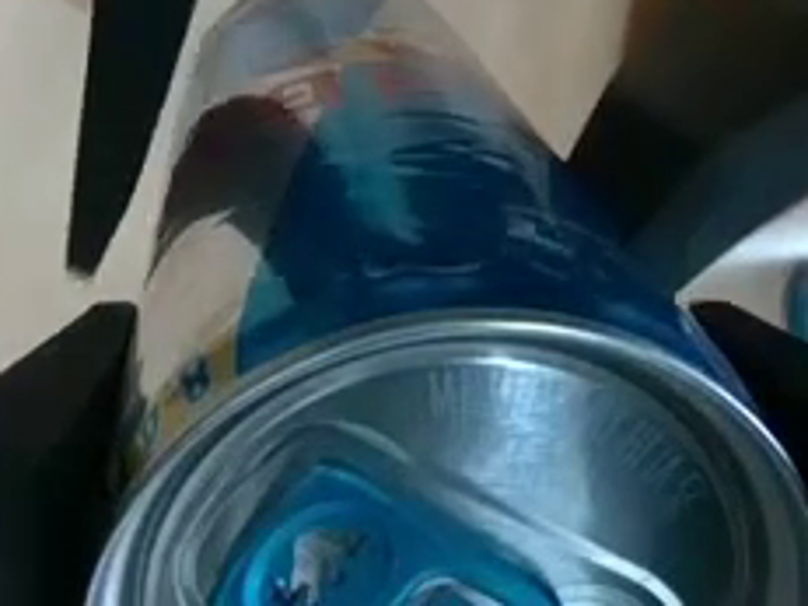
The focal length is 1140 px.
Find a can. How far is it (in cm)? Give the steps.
Pixel: (459, 597)
Edge pixels: (138, 390), (739, 390)
Size in pixels = 739 - 138 = 601 px
Actual size ≈ 4.1 cm
Depth = focal length × actual size / size in pixels = 1140 × 4.1 / 601 = 7.8 cm
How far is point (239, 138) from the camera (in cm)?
11.2
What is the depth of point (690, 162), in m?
0.142
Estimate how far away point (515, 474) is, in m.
0.076
